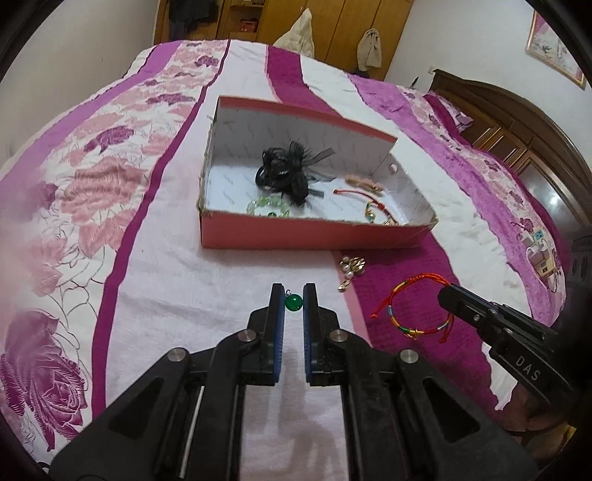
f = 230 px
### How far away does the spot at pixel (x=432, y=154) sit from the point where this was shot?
62.3 centimetres.

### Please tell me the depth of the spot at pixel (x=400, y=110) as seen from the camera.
99.4 centimetres.

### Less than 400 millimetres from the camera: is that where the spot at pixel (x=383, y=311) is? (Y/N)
Y.

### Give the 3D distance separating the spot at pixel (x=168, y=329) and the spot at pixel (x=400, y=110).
132.1 centimetres.

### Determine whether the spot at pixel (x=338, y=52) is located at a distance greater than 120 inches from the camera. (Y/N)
N.

